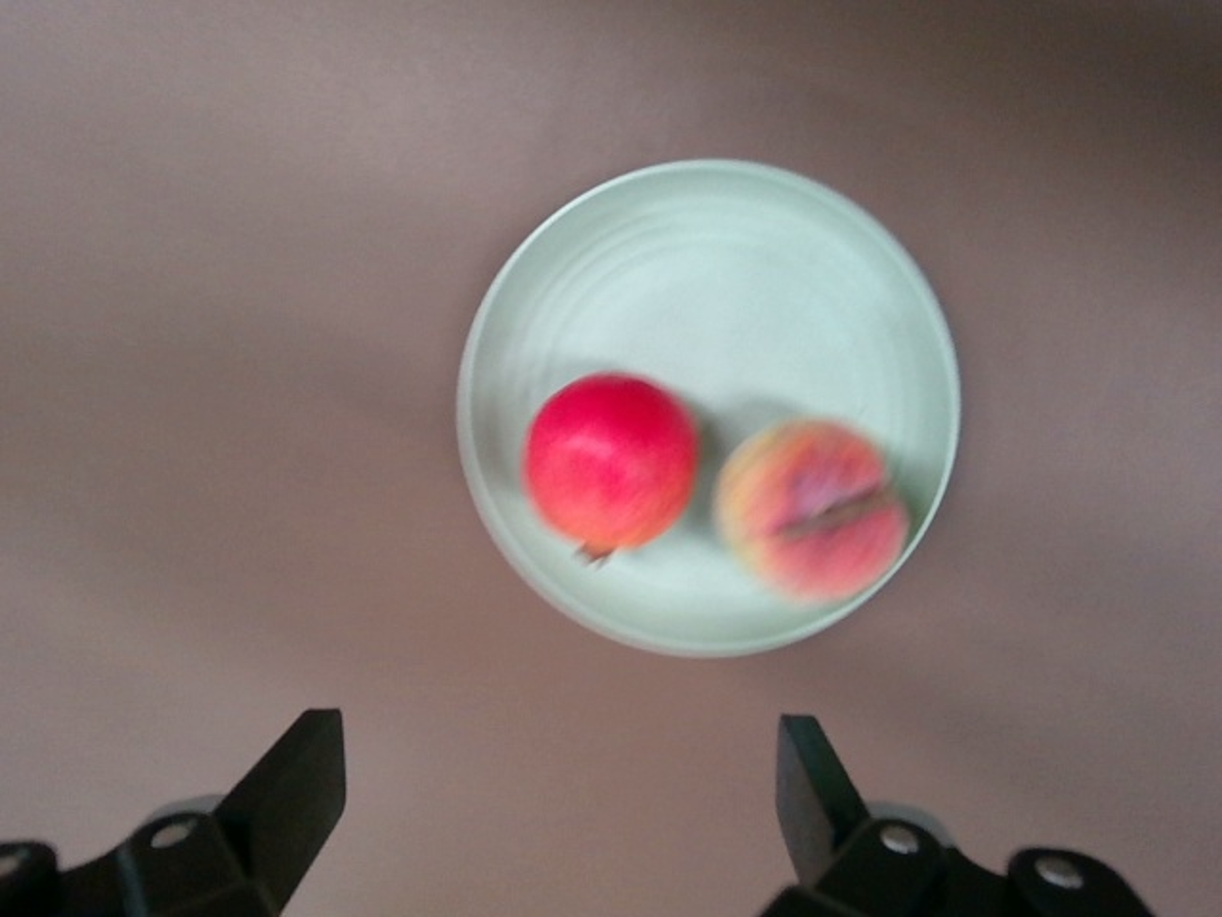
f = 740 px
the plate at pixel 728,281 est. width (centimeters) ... 23
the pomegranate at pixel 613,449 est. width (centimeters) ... 8
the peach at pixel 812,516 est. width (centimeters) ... 7
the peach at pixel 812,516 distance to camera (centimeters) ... 29
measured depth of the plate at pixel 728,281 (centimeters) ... 34
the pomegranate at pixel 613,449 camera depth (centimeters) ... 30
